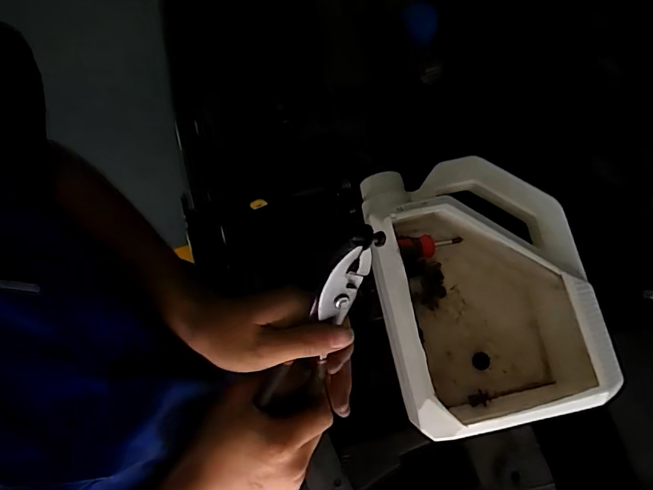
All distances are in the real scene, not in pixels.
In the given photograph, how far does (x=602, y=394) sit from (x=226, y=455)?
13.39 inches

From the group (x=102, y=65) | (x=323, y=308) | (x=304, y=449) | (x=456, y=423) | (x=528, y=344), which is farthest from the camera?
(x=102, y=65)

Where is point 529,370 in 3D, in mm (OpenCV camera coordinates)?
(230, 142, 542)

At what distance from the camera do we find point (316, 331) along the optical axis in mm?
337

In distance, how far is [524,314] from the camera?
0.558 meters

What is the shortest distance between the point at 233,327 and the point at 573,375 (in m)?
0.395

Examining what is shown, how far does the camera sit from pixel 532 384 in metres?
0.537

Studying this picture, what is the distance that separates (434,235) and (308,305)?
0.276m

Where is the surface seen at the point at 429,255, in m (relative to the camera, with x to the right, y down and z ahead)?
(0.121, 0.012, 0.560)

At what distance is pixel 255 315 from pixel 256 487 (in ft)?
0.465

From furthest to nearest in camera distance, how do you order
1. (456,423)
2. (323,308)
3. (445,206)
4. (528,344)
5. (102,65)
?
(102,65), (528,344), (445,206), (456,423), (323,308)

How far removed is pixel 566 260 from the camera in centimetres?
52.1

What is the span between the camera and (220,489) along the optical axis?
0.368 m

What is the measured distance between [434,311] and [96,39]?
2.194 feet

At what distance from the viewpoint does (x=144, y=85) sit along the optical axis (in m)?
0.799

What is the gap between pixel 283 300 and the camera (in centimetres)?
34.6

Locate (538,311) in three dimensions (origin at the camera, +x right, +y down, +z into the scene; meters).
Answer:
(0.245, 0.077, 0.554)

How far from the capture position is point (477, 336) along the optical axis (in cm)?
55.6

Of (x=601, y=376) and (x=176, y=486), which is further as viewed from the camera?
(x=601, y=376)

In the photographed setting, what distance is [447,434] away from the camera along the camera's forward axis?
0.442 meters

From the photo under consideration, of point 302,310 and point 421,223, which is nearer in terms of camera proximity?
point 302,310

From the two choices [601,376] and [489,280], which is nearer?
[601,376]
